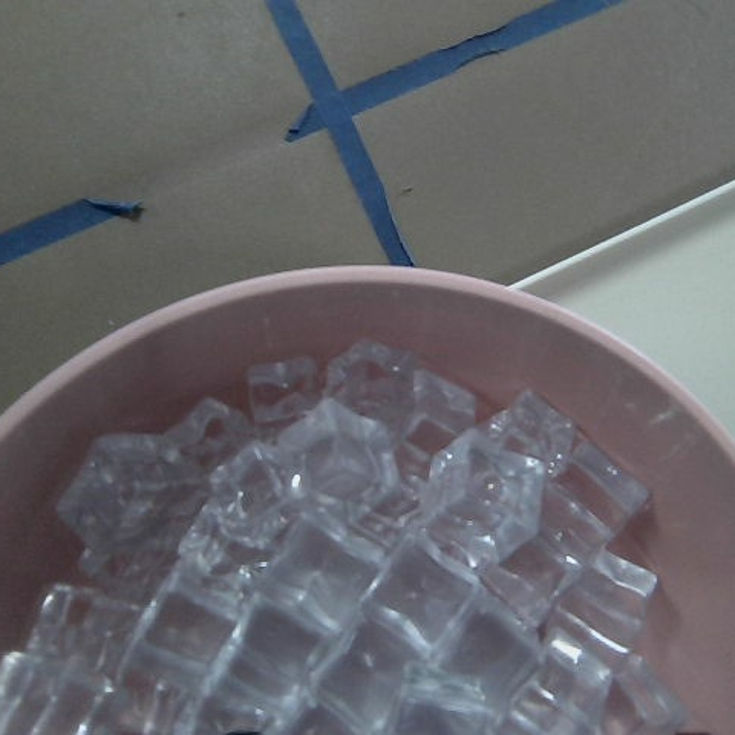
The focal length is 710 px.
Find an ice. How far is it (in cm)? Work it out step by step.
Position in the image: (284, 389)
Edges: (250, 399), (318, 386)
Span in the image = sqrt((318 - 250)^2 + (399 - 386)^2) = 69 px
Physical span ≈ 1.8 cm
Distance = focal length * physical span / span in the image = 710 * 1.8 / 69 = 18.5 cm
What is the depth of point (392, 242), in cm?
25.2
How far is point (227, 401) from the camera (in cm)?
18.8
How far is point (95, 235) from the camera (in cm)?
24.0
